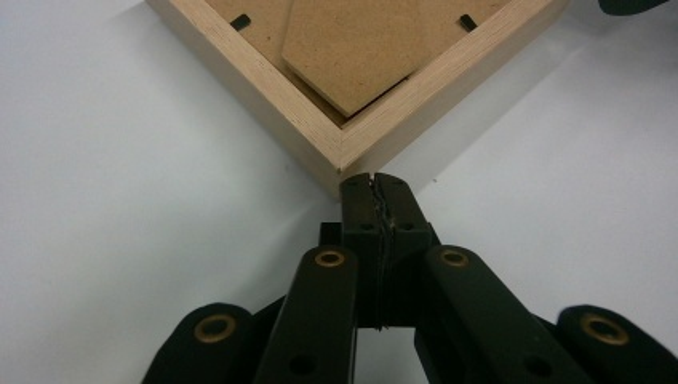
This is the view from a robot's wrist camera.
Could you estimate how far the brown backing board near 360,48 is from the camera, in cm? approx. 12.3 cm
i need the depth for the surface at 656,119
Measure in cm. approx. 13.5 cm
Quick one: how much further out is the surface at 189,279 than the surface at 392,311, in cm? approx. 3.2 cm
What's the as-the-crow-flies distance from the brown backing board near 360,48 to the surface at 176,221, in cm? approx. 8.8 cm
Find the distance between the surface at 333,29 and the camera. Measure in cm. approx. 12.9 cm
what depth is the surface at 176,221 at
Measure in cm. approx. 11.7 cm
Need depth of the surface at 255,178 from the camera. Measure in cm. approx. 12.3 cm
